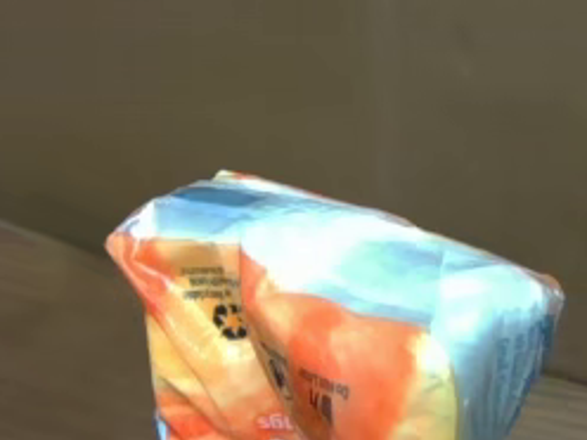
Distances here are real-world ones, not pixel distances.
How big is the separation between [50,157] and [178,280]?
475 millimetres

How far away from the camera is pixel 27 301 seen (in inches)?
22.42

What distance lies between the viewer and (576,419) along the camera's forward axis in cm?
44.0

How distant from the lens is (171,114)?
45.4 cm

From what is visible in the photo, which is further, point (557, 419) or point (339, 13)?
point (557, 419)

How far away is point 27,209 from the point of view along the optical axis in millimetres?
617

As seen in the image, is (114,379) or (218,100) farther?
(114,379)

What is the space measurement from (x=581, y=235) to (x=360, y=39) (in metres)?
0.147

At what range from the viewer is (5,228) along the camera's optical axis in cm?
62.4

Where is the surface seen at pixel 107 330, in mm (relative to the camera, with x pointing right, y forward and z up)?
(-123, 542, -76)

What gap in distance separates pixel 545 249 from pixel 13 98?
343mm

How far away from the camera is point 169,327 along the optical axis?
0.338ft

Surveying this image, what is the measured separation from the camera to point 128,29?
0.418m

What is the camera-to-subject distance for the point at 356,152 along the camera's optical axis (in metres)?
0.405

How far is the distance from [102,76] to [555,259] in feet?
0.891

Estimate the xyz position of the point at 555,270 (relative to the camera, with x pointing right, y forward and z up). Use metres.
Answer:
(0.142, 0.401, -0.027)

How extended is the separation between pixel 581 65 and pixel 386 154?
4.62 inches

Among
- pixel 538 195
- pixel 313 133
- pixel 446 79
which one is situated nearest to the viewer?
pixel 446 79

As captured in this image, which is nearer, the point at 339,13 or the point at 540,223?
the point at 339,13

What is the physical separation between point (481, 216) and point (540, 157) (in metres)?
0.056

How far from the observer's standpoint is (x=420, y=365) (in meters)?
0.073

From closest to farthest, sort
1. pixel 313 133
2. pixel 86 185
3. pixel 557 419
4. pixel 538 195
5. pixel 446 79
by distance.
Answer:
pixel 446 79, pixel 538 195, pixel 313 133, pixel 557 419, pixel 86 185

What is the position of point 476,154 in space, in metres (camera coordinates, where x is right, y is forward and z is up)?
(0.090, 0.368, 0.032)
